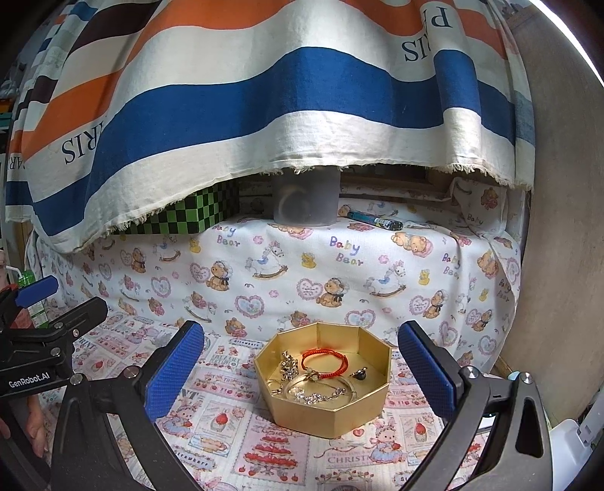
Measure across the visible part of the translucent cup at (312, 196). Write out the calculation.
Physical span ≈ 7.5 cm
Edges: (272, 198), (338, 196)
Apparent span = √((338 - 272)² + (198 - 196)²) = 66 px
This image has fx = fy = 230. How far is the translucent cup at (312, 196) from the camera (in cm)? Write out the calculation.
Depth = focal length × physical span / apparent span = 230 × 7.5 / 66 = 26.1 cm
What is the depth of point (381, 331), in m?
0.26
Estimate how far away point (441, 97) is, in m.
0.14
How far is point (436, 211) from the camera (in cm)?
31.2
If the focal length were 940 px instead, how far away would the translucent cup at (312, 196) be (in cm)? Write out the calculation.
Depth = focal length × physical span / apparent span = 940 × 7.5 / 66 = 106.8 cm
